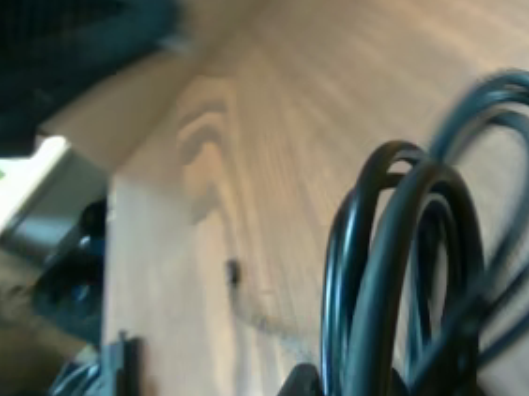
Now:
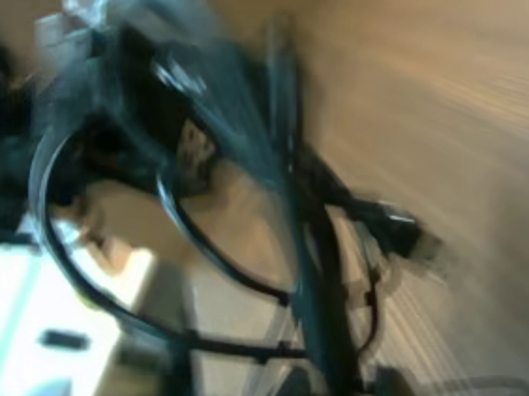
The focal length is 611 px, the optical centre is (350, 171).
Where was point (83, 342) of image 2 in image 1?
out of view
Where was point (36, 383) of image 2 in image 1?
out of view
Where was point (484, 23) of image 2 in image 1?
out of view
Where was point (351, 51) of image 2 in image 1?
out of view
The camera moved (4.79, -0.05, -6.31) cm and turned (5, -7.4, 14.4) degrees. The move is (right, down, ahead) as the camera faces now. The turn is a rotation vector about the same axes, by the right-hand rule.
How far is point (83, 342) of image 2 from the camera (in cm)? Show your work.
Same point in image 1: out of view, so can't triangulate
Depth by eye ≈ 252.6 cm
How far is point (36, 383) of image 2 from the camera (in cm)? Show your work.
Same point in image 1: out of view, so can't triangulate
Depth by eye ≈ 258.1 cm
